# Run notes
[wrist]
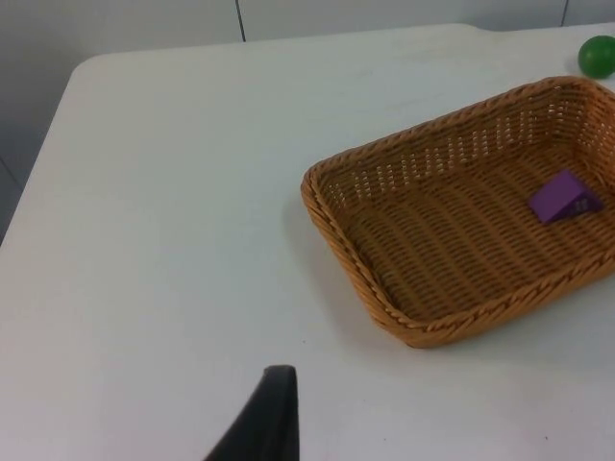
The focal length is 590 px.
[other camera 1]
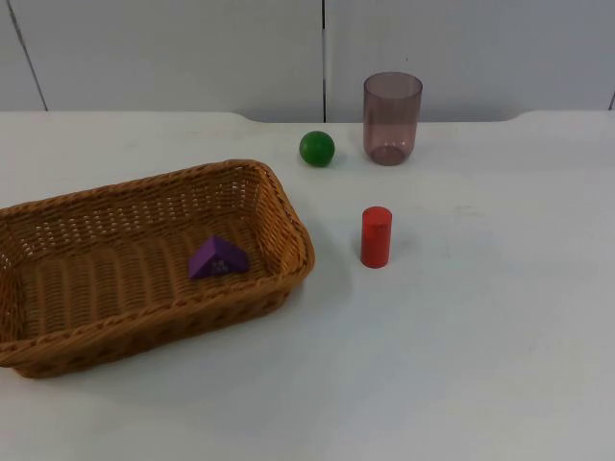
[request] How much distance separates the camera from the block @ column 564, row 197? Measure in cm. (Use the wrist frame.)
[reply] The photo places the block @ column 564, row 197 at a depth of 50.8 cm.
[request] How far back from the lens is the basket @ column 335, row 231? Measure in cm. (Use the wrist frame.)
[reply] Looking through the camera, the basket @ column 335, row 231 is about 46.5 cm away.
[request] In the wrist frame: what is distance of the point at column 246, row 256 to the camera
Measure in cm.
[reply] The z-distance from the camera to the point at column 246, row 256 is 52.9 cm.
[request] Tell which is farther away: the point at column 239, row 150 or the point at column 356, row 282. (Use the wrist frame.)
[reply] Of the two, the point at column 239, row 150 and the point at column 356, row 282, the farther is the point at column 239, row 150.
